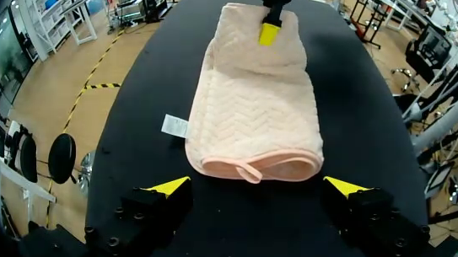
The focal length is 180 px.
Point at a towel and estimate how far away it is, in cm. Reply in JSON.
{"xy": [253, 131], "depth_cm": 21.8}
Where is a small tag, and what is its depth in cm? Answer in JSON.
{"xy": [175, 126], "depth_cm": 26.7}
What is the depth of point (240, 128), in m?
0.222
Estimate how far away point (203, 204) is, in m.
0.221
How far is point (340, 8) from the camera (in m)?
2.275
